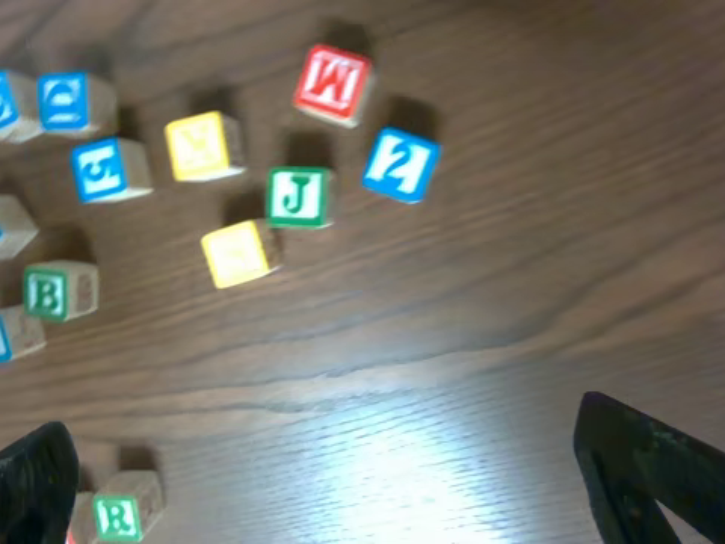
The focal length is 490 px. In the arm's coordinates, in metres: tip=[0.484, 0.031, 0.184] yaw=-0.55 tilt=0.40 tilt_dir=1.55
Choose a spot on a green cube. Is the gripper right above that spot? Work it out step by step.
Green cube: at (299, 183)
Spot straight below the gripper: (380, 304)
Error right in the image ≈ -0.039 m
Error up in the image ≈ 0.066 m
Image right, in the arm's axes = (cos(yaw), sin(yaw)) = (cos(-0.55), sin(-0.55)) = (0.853, -0.523)
Image up, in the arm's axes = (-sin(yaw), cos(yaw)) = (0.523, 0.853)
Move = error right × image right + error up × image up = -0.039 × (0.853, -0.523) + 0.066 × (0.523, 0.853) = (0.001, 0.077) m
New position = tip + move = (0.484, 0.031) + (0.001, 0.077) = (0.485, 0.108) m
Length of the move = √(0.001² + 0.077²) = 0.077 m
Lined up (within 0.02 m)? 0.077 ≥ 0.02, so no
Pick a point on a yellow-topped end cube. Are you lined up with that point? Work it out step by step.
Yellow-topped end cube: at (239, 262)
Spot straight below the gripper: (380, 304)
Error right in the image ≈ -0.073 m
Error up in the image ≈ 0.025 m
Image right, in the arm's axes = (cos(yaw), sin(yaw)) = (cos(-0.55), sin(-0.55)) = (0.853, -0.523)
Image up, in the arm's axes = (-sin(yaw), cos(yaw)) = (0.523, 0.853)
Move = error right × image right + error up × image up = -0.073 × (0.853, -0.523) + 0.025 × (0.523, 0.853) = (-0.049, 0.060) m
New position = tip + move = (0.484, 0.031) + (-0.049, 0.060) = (0.435, 0.091) m
Length of the move = √((-0.049)² + 0.060²) = 0.077 m
Lined up (within 0.02 m)? 0.077 ≥ 0.02, so no
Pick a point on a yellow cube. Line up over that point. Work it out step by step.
Yellow cube: at (201, 135)
Spot straight below the gripper: (380, 304)
Error right in the image ≈ -0.092 m
Error up in the image ≈ 0.091 m
Image right, in the arm's axes = (cos(yaw), sin(yaw)) = (cos(-0.55), sin(-0.55)) = (0.853, -0.523)
Image up, in the arm's axes = (-sin(yaw), cos(yaw)) = (0.523, 0.853)
Move = error right × image right + error up × image up = -0.092 × (0.853, -0.523) + 0.091 × (0.523, 0.853) = (-0.031, 0.126) m
New position = tip + move = (0.484, 0.031) + (-0.031, 0.126) = (0.453, 0.157) m
Length of the move = √((-0.031)² + 0.126²) = 0.130 m
Already lined up (within 0.02 m)? 0.130 ≥ 0.02, so no
